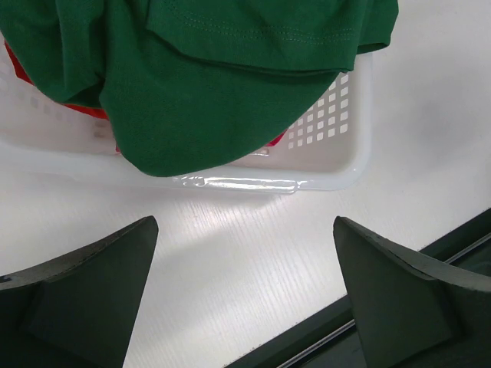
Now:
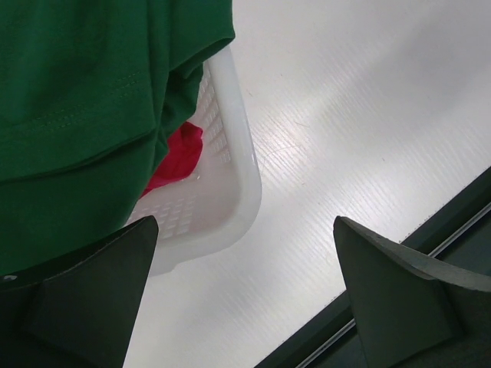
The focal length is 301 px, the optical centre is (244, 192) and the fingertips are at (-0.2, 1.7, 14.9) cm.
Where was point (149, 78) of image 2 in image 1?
[359, 37]
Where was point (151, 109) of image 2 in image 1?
[353, 55]
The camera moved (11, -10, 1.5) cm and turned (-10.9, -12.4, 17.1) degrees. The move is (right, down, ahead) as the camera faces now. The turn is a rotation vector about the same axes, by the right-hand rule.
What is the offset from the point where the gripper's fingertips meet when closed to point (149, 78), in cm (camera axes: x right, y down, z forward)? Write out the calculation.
Match in image 1: (359, 37)
Lens distortion: small
Corrected for the turn = (359, 37) rotated by (10.9, 12.4, -17.1) degrees = (389, -114)
Disparity in x = 389 − 149 = 240 px
Pixels from centre = 389 − 244 = 145 px
Depth = (focal length × move right − pixels from centre × move ahead) ÷ disparity = (301 × 11 − 145 × 1.5) ÷ 240 = (3311 − 217.5) ÷ 240 = 3093.5 ÷ 240 = 12.9 cm
Right of the camera = (x − centre x) × depth ÷ focal length = (149 − 244) × 12.9 ÷ 301 = -4.1 cm
Down from the camera = (y − centre y) × depth ÷ focal length = (78 − 192) × 12.9 ÷ 301 = -4.9 cm
From the fingertips = (right, down, depth) − fingertips = (-4.1, -4.9, 12.9) − (-0.2, 1.7, 14.9) = (-3.9, -6.6, -2.0) cm
If I closed now, would that point be between the fingertips? no
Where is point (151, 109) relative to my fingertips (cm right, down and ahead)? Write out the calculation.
Match in image 1: (353, 55)
Lens distortion: small
Corrected for the turn = (353, 55) rotated by (10.9, 12.4, -17.1) degrees = (386, -86)
Disparity in x = 386 − 151 = 235 px
Pixels from centre = 386 − 244 = 142 px
Depth = (focal length × move right − pixels from centre × move ahead) ÷ disparity = (301 × 11 − 142 × 1.5) ÷ 235 = (3311 − 213) ÷ 235 = 3098 ÷ 235 = 13.2 cm
Right of the camera = (x − centre x) × depth ÷ focal length = (151 − 244) × 13.2 ÷ 301 = -4.1 cm
Down from the camera = (y − centre y) × depth ÷ focal length = (109 − 192) × 13.2 ÷ 301 = -3.6 cm
From the fingertips = (right, down, depth) − fingertips = (-4.1, -3.6, 13.2) − (-0.2, 1.7, 14.9) = (-3.9, -5.3, -1.7) cm
If I closed now, would that point be between the fingertips? no
